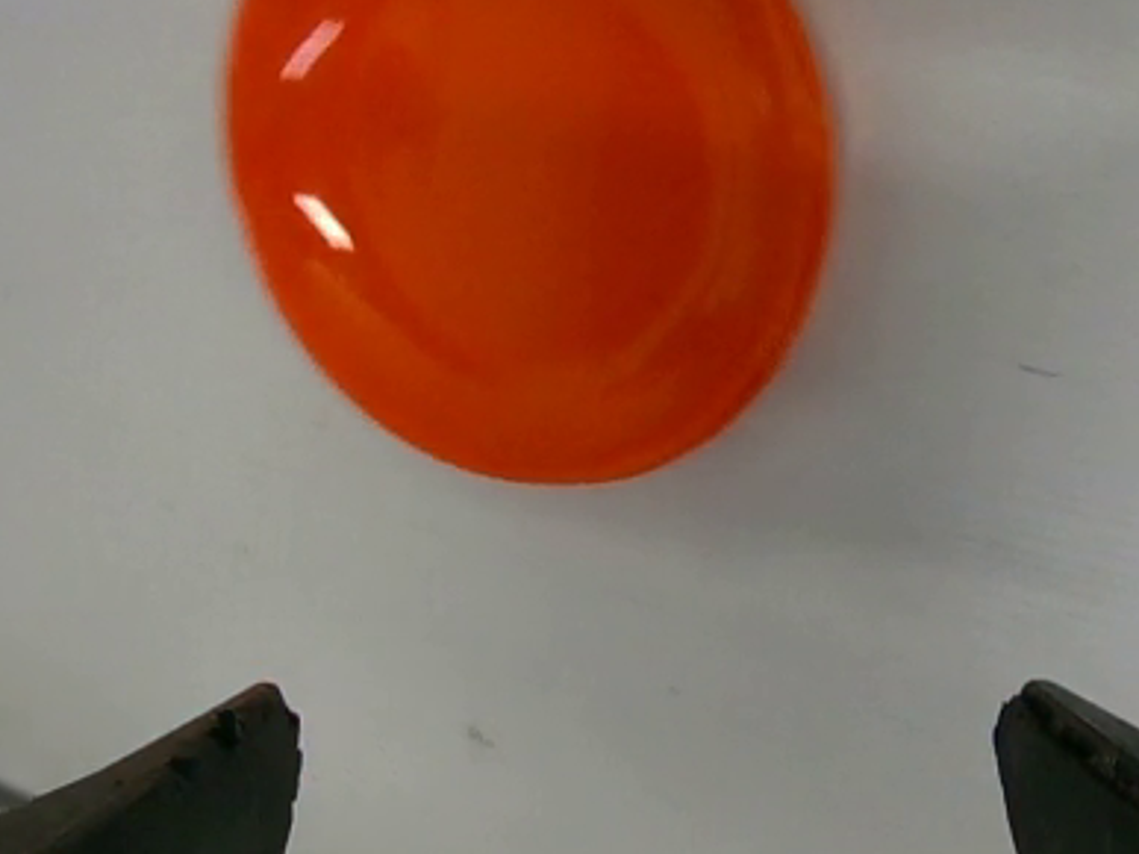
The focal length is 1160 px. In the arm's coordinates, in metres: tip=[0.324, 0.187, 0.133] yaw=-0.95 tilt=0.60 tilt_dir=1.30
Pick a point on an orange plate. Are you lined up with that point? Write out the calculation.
Orange plate: at (531, 113)
Spot straight below the gripper: (888, 408)
Gap right in the picture ~ -0.088 m
Gap up in the picture ~ 0.064 m
Picture right, in the arm's axes = (cos(yaw), sin(yaw)) = (cos(-0.95), sin(-0.95)) = (0.582, -0.813)
Picture up, in the arm's axes = (-sin(yaw), cos(yaw)) = (0.813, 0.582)
Move = gap right * picture right + gap up * picture up = -0.088 * (0.582, -0.813) + 0.064 * (0.813, 0.582) = (0.001, 0.109) m
Goal = tip + move = (0.324, 0.187) + (0.001, 0.109) = (0.325, 0.296) m
Length of the move = sqrt(0.001**2 + 0.109**2) = 0.109 m
Lined up (within 0.02 m)? 0.109 >= 0.02, so no
